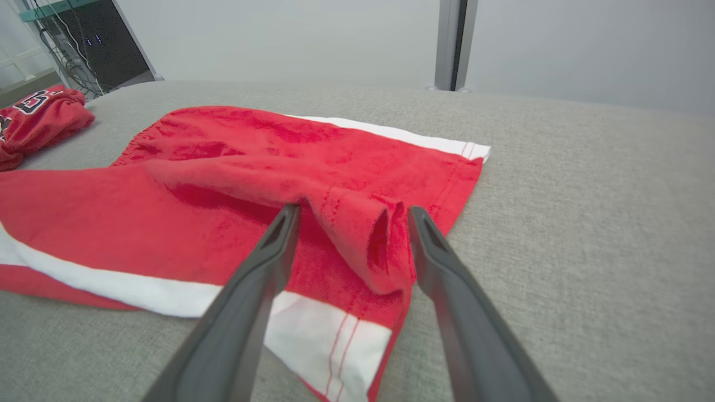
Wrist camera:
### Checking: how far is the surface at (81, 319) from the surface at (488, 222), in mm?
about 247 millimeters

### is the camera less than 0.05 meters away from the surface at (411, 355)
nope

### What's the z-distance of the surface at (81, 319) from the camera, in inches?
about 6.0 inches

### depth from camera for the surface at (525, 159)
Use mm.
about 202 millimeters

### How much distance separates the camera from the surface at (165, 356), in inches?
about 5.2 inches

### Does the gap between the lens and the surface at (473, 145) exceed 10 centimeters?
yep

